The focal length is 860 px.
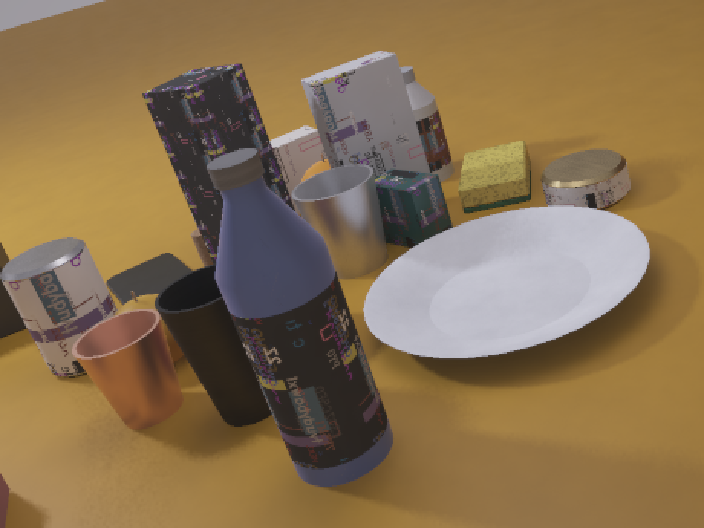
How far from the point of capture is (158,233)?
3.691ft

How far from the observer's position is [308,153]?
1.022 m

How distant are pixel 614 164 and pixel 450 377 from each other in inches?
11.78

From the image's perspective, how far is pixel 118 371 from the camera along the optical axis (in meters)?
0.681

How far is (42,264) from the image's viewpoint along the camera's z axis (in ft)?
2.603

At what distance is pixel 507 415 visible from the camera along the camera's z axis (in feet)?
1.891

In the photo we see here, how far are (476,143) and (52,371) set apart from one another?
0.547m

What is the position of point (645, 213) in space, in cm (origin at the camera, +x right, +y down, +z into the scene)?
(27.0, -4.6, 76.8)

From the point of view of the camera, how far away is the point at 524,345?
0.604 m

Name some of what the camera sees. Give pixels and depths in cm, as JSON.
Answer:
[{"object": "cup", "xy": [345, 218], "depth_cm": 80.0}, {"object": "sponge", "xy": [495, 178], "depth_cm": 87.7}, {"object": "can", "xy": [58, 299], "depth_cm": 79.6}]

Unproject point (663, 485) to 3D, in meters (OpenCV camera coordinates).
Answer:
(0.175, 0.126, 0.474)

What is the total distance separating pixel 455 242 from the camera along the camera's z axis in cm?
79.8

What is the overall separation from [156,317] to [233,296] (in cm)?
20.3

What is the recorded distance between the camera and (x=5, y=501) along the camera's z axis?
26.53 inches
